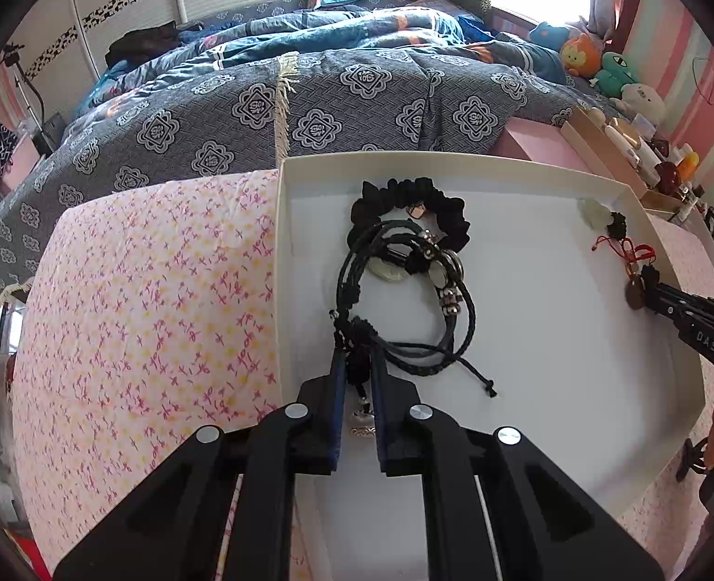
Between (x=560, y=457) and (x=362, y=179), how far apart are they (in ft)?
0.666

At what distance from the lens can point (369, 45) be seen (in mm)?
685

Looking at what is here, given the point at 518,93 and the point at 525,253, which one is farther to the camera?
the point at 518,93

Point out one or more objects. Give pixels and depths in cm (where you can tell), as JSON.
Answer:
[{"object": "black scrunchie", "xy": [431, 195], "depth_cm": 15.5}, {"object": "grey-blue patterned quilt", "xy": [218, 120], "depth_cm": 34.9}, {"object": "black knotted cord", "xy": [357, 334]}, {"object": "white tray", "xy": [279, 269], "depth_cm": 12.2}]

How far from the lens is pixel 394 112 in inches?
16.11

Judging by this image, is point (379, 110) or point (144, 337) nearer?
point (144, 337)

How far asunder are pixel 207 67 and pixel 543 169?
3.514 feet

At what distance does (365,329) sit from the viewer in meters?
0.129

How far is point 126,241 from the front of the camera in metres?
0.160

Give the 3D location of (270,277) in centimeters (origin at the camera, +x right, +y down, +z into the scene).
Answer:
(-4.8, -0.7, 15.2)

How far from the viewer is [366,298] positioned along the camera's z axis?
0.147 metres

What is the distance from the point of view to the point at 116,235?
6.39 inches

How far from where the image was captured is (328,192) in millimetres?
165

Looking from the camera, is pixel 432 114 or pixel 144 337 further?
pixel 432 114

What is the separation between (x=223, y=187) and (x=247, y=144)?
0.289 meters

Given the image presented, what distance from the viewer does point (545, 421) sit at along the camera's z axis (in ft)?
0.398

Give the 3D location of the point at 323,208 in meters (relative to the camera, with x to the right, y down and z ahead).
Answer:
(-0.020, -0.049, 0.166)

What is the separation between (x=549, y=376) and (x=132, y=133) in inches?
23.35
